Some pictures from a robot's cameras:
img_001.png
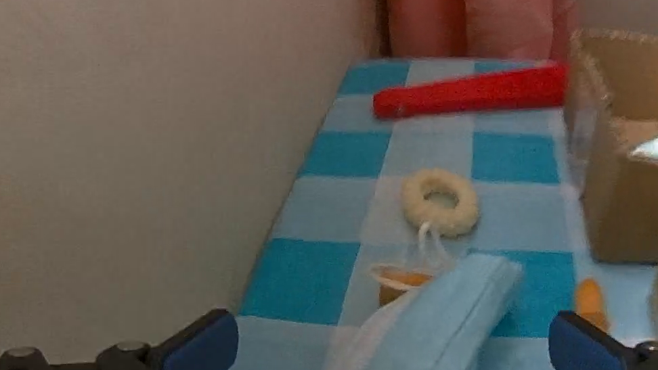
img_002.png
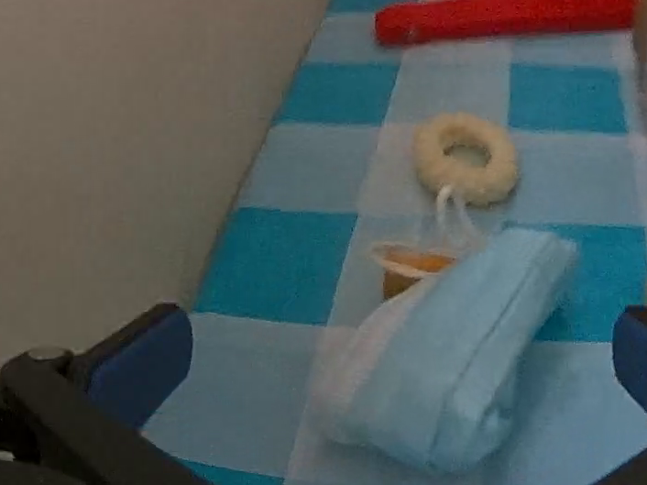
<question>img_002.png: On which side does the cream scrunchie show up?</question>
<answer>Right.</answer>
